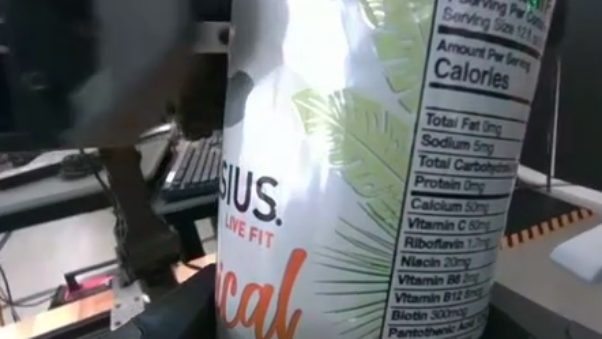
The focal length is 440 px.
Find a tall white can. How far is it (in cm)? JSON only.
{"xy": [387, 45], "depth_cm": 6.0}
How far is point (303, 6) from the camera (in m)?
0.062
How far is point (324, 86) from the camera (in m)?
0.062
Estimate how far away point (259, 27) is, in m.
0.066
